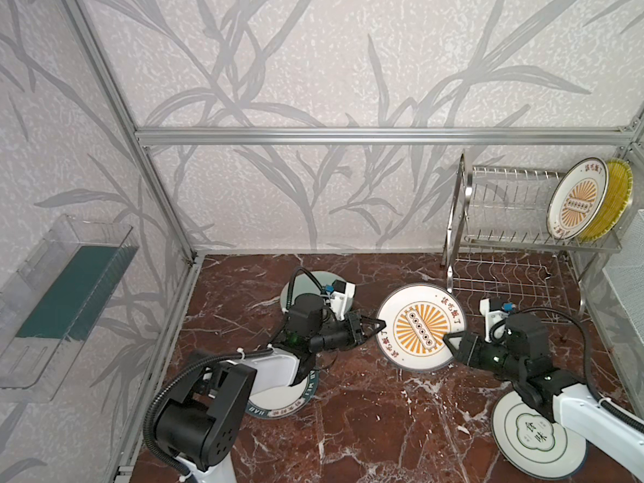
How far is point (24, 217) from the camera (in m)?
0.679
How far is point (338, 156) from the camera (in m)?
1.035
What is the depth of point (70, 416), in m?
0.787
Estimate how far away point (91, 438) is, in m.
0.847
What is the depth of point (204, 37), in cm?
82.1
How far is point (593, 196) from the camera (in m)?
0.820
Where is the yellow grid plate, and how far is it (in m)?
(620, 181), 0.807 m
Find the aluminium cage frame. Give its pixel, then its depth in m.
(143, 137), 0.961 m
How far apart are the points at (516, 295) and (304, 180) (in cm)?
65.1
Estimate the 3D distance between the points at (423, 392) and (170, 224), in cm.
83.5
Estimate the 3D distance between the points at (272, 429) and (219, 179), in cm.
66.1
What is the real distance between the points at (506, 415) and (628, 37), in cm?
84.1
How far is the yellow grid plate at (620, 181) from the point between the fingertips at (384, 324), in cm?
56.3
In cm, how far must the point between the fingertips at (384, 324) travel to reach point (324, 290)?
15.4
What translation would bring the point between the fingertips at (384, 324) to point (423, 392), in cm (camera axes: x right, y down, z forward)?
9.5, 16.7, 6.0
